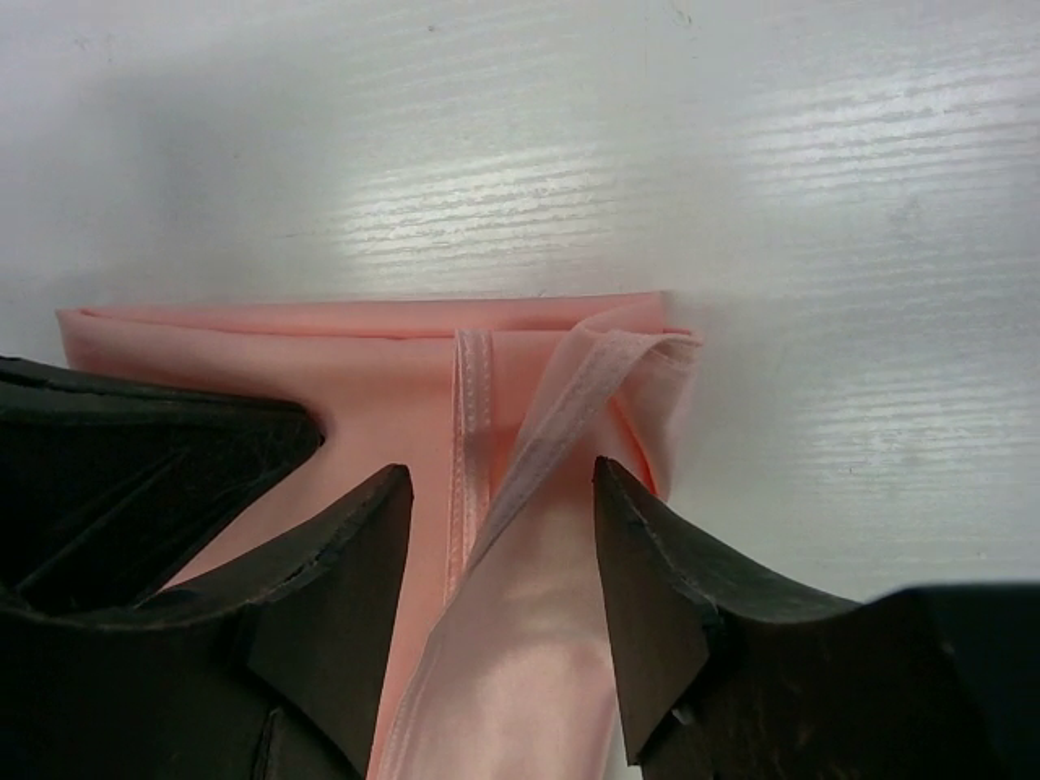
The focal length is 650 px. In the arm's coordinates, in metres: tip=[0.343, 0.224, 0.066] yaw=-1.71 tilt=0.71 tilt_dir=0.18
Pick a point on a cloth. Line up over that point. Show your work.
Cloth: pixel (499, 397)
Spot straight below the gripper: (515, 461)
Error right in the image ≈ -0.009 m
Error up in the image ≈ 0.014 m
Image right, in the arm's axes = (cos(yaw), sin(yaw)) = (cos(-1.71), sin(-1.71)) = (-0.139, -0.990)
Image up, in the arm's axes = (-sin(yaw), cos(yaw)) = (0.990, -0.139)
Move = error right · image right + error up · image up = -0.009 · (-0.139, -0.990) + 0.014 · (0.990, -0.139) = (0.015, 0.007) m
Goal = tip + move = (0.343, 0.224) + (0.015, 0.007) = (0.358, 0.231) m
Length of the move = √(0.015² + 0.007²) = 0.017 m
Lined up before the move (within 0.02 m)? 0.017 < 0.02, so yes
